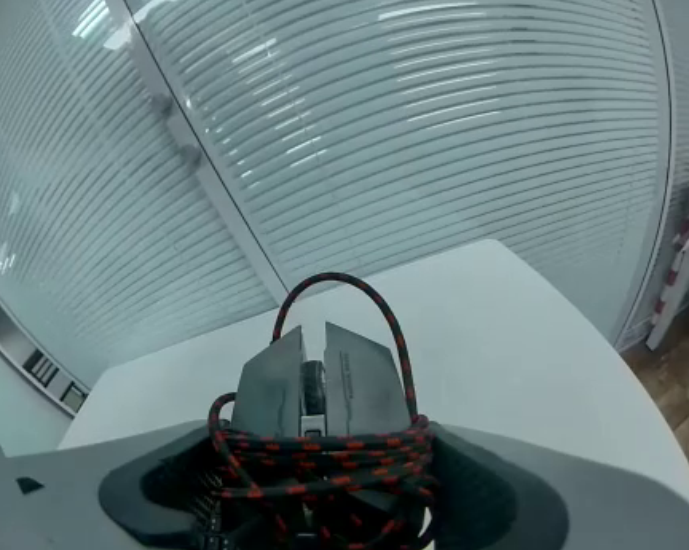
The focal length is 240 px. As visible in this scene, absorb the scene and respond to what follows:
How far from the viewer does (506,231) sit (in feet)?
1.57

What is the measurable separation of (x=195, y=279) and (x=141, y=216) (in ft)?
0.58

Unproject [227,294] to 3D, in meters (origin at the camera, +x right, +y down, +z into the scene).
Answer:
(-0.254, 0.038, 0.484)

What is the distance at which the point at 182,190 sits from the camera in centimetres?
37.9

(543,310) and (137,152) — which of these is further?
(137,152)

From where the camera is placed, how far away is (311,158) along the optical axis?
389 mm

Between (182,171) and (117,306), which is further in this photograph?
(117,306)

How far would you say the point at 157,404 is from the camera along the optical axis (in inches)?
13.86

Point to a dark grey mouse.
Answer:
[334,383]

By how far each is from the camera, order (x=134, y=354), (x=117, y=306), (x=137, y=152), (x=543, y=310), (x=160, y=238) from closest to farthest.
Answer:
(x=543, y=310), (x=137, y=152), (x=160, y=238), (x=117, y=306), (x=134, y=354)

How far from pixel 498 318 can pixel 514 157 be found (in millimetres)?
336

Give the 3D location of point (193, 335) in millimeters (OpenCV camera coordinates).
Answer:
(-381, 148, 527)

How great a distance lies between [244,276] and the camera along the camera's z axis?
1.546 ft

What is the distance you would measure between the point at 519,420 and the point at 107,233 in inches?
29.62

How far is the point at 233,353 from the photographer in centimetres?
40.1

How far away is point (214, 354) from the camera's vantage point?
0.42 m

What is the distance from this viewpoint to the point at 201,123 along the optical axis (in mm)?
323

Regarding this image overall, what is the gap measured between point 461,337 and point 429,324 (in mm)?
47
